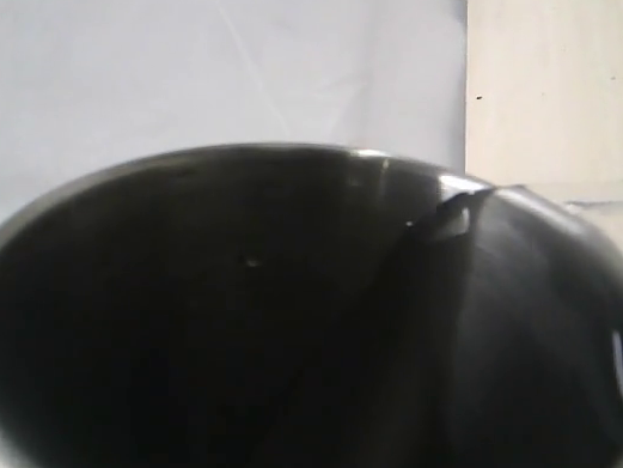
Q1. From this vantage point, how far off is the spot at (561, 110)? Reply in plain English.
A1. Seen from the camera, the spot at (561, 110) lies at a depth of 18.3 inches.

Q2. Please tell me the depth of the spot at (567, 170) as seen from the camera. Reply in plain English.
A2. From the lens, the spot at (567, 170) is about 17.1 inches away.

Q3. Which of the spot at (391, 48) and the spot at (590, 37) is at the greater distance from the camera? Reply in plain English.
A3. Between the spot at (391, 48) and the spot at (590, 37), the object deeper in the scene is the spot at (391, 48).

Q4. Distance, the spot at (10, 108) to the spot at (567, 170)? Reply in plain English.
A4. A straight line from the spot at (10, 108) to the spot at (567, 170) would be 16.0 inches long.

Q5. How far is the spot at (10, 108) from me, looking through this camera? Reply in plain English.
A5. Along the camera's viewing axis, the spot at (10, 108) is 16.7 inches out.

